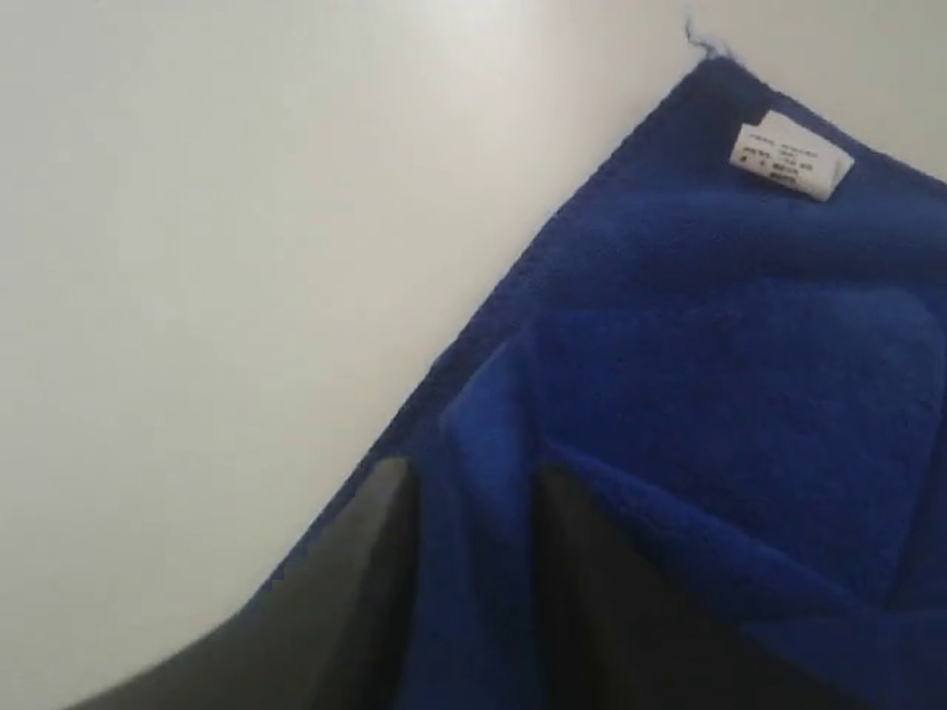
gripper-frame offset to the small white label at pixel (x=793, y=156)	8 cm to the right, 5 cm up, 8 cm forward
